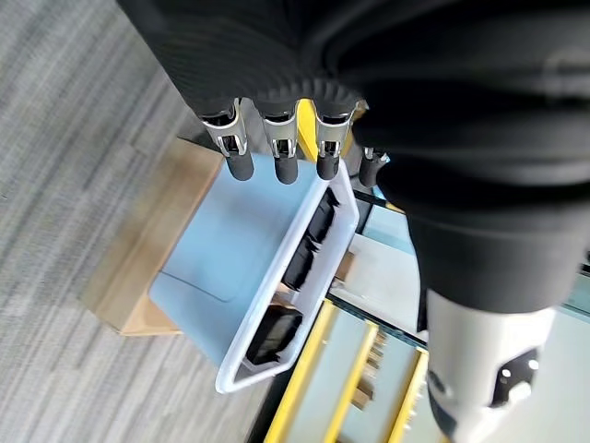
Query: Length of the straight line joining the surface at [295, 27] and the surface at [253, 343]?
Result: Looks like 54.7 cm.
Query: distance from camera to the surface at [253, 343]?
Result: It's 54.2 cm away.
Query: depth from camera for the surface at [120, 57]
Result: 53.5 cm.
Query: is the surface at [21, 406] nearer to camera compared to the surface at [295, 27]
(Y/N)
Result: N
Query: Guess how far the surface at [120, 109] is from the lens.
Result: Maybe 56.7 cm.
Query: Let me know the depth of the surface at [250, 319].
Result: 45.3 cm from the camera.
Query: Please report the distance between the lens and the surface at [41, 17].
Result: Approximately 42.9 cm.
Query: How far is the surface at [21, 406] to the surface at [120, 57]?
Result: About 72.3 cm.
